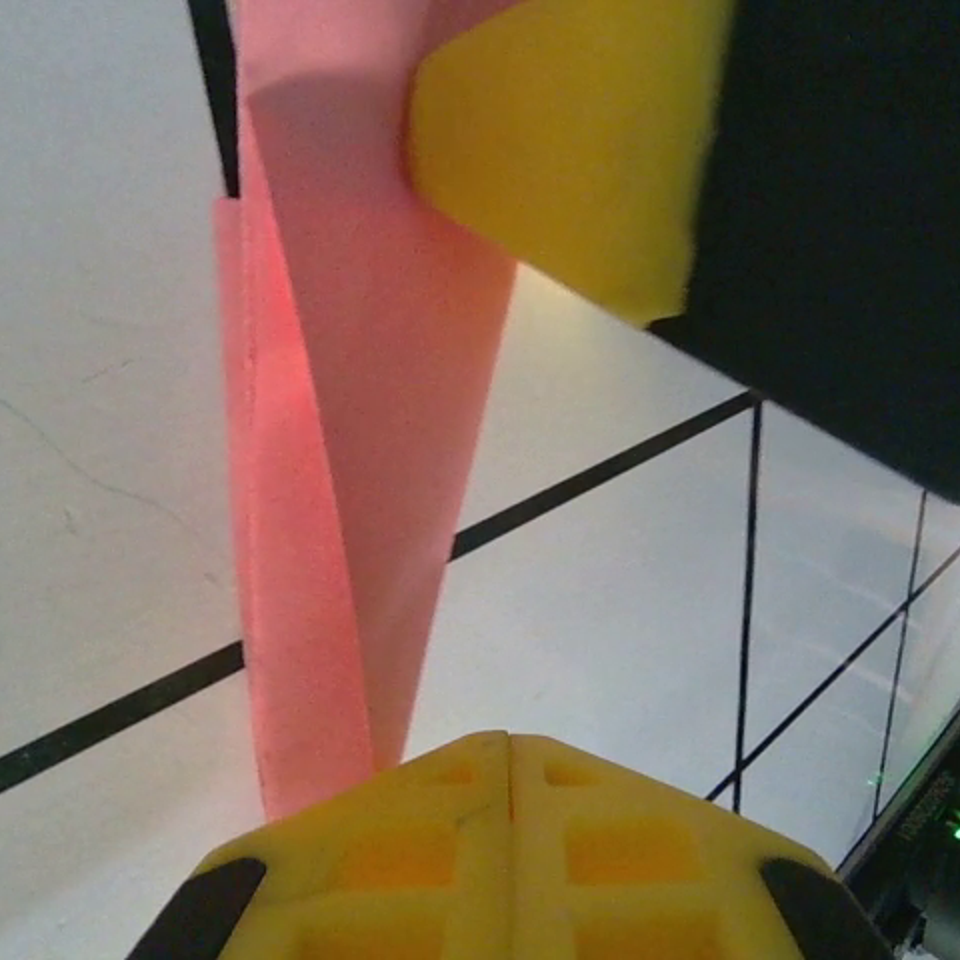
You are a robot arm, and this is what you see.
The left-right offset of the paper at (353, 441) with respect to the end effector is 0.7 in left.
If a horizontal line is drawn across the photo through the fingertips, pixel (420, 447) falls above it.
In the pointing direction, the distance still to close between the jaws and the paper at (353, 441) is 0.7 in.
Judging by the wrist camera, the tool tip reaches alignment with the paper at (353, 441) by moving up.
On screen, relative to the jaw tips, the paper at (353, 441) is higher.
